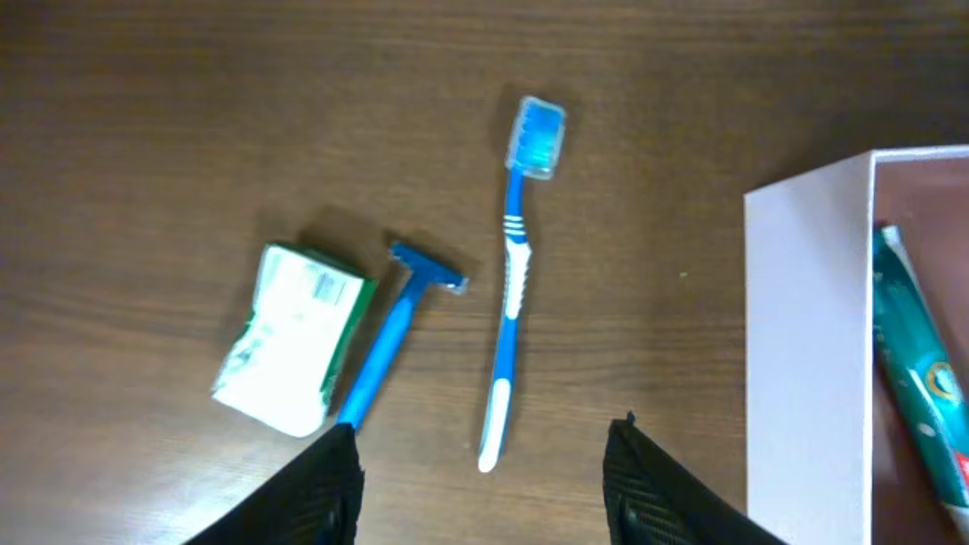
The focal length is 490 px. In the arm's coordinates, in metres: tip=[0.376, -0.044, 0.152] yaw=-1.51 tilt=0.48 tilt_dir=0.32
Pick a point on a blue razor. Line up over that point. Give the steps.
Blue razor: at (429, 273)
Going straight down, the gripper lands at: (525, 342)
Gap right in the image ≈ -0.048 m
Gap up in the image ≈ 0.035 m
Image right, in the arm's axes = (cos(yaw), sin(yaw)) = (cos(-1.51), sin(-1.51)) = (0.061, -0.998)
Image up, in the arm's axes = (-sin(yaw), cos(yaw)) = (0.998, 0.061)
Move = gap right * image right + gap up * image up = -0.048 * (0.061, -0.998) + 0.035 * (0.998, 0.061) = (0.032, 0.050) m
Goal = tip + move = (0.376, -0.044) + (0.032, 0.050) = (0.408, 0.006) m
Length of the move = sqrt(0.032^2 + 0.050^2) = 0.059 m
Already lined up (within 0.02 m)? 0.059 >= 0.02, so no
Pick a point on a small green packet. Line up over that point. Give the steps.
Small green packet: at (314, 294)
Going straight down, the gripper lands at: (525, 342)
Gap right in the image ≈ -0.101 m
Gap up in the image ≈ 0.024 m
Image right, in the arm's axes = (cos(yaw), sin(yaw)) = (cos(-1.51), sin(-1.51)) = (0.061, -0.998)
Image up, in the arm's axes = (-sin(yaw), cos(yaw)) = (0.998, 0.061)
Move = gap right * image right + gap up * image up = -0.101 * (0.061, -0.998) + 0.024 * (0.998, 0.061) = (0.018, 0.102) m
Goal = tip + move = (0.376, -0.044) + (0.018, 0.102) = (0.394, 0.058) m
Length of the move = sqrt(0.018^2 + 0.102^2) = 0.104 m
Already lined up (within 0.02 m)? 0.104 >= 0.02, so no
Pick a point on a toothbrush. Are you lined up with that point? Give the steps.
Toothbrush: at (539, 123)
Going straight down, the gripper lands at: (525, 342)
Gap right in the image ≈ 0.007 m
Gap up in the image ≈ 0.108 m
Image right, in the arm's axes = (cos(yaw), sin(yaw)) = (cos(-1.51), sin(-1.51)) = (0.061, -0.998)
Image up, in the arm's axes = (-sin(yaw), cos(yaw)) = (0.998, 0.061)
Move = gap right * image right + gap up * image up = 0.007 * (0.061, -0.998) + 0.108 * (0.998, 0.061) = (0.108, 0.000) m
Goal = tip + move = (0.376, -0.044) + (0.108, 0.000) = (0.484, -0.044) m
Length of the move = sqrt(0.108^2 + 0.000^2) = 0.108 m
Lined up (within 0.02 m)? 0.108 >= 0.02, so no
